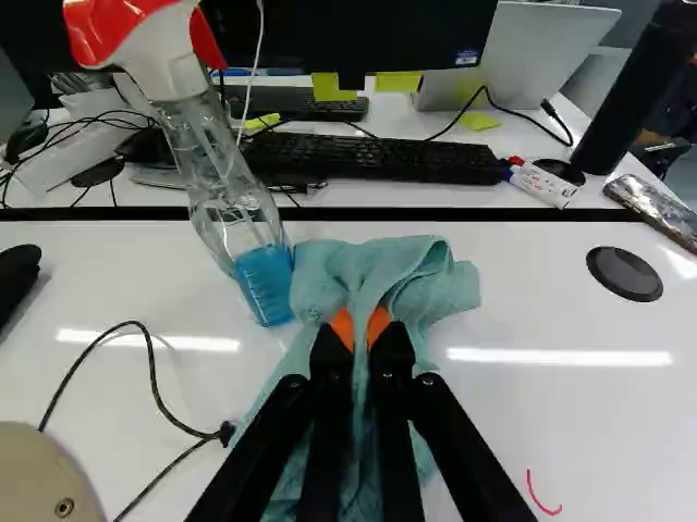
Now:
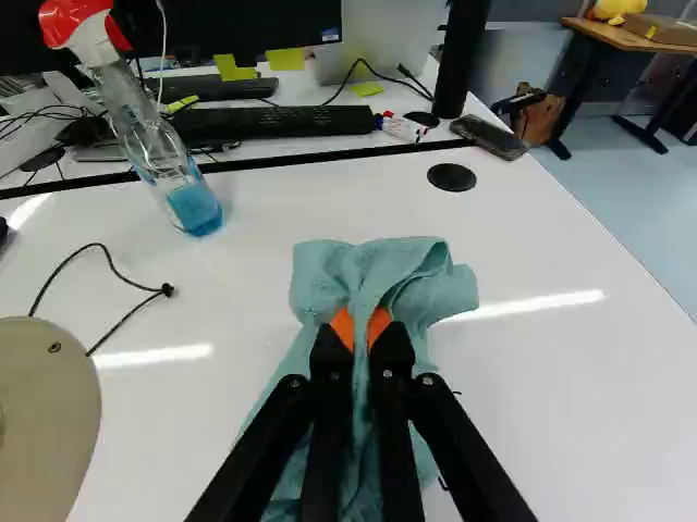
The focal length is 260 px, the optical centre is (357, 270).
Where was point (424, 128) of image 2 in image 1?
[572, 188]
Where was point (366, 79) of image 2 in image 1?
[478, 109]
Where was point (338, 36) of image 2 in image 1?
[475, 59]
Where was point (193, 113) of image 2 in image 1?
[274, 138]
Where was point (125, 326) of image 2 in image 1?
[163, 488]
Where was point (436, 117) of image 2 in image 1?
[578, 171]
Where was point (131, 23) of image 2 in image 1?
[220, 22]
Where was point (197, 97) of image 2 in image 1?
[279, 116]
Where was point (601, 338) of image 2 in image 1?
out of view
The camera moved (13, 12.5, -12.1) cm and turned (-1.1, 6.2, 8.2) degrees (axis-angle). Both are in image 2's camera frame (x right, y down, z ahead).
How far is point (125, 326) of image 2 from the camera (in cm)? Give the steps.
In image 1: (163, 488)
Lens distortion: too large to triangulate
Depth by eye ~ 30.9 cm
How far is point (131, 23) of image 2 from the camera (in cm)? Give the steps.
In image 1: (220, 22)
Lens distortion: too large to triangulate
Depth by eye ~ 43.9 cm
